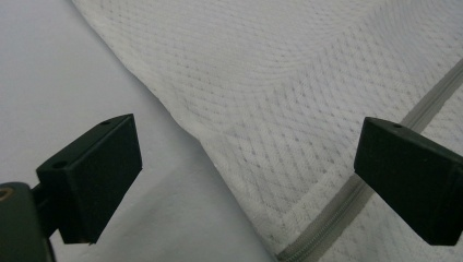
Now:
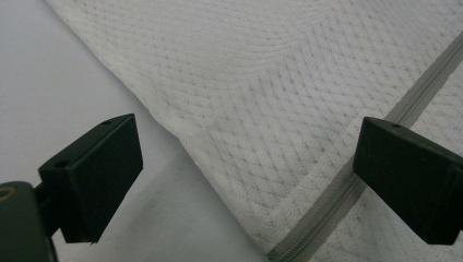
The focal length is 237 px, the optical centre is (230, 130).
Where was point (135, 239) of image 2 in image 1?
[151, 236]
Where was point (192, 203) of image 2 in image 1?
[207, 205]
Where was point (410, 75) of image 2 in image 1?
[410, 99]
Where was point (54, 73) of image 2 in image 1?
[78, 73]
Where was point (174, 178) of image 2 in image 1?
[190, 180]
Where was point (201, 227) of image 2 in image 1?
[215, 228]
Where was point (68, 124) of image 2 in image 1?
[90, 123]
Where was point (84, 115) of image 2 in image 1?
[106, 114]
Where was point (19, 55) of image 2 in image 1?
[46, 54]
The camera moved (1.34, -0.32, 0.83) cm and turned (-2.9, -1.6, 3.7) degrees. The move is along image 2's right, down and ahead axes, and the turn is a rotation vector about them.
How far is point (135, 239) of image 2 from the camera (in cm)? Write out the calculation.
Same point in image 1: (151, 236)
Lens distortion: small
Without the rotation = (151, 236) rotated by (2.9, 1.6, -3.7) degrees = (166, 226)
Shift in x = 166 − 135 = 31 px
Pixels from centre = 166 − 230 = -64 px
Depth = (focal length × move right − pixels from centre × move ahead) ÷ shift = (237 × 1.34 − (-64) × 0.83) ÷ 31 = (317.58 − (-53.12)) ÷ 31 = 370.7 ÷ 31 = 12.0 cm
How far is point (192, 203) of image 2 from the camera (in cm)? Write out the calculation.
Same point in image 1: (207, 205)
Lens distortion: small
Without the rotation = (207, 205) rotated by (2.9, 1.6, -3.7) degrees = (218, 193)
Shift in x = 218 − 192 = 26 px
Pixels from centre = 218 − 230 = -12 px
Depth = (focal length × move right − pixels from centre × move ahead) ÷ shift = (237 × 1.34 − (-12) × 0.83) ÷ 26 = (317.58 − (-9.96)) ÷ 26 = 327.54 ÷ 26 = 12.6 cm
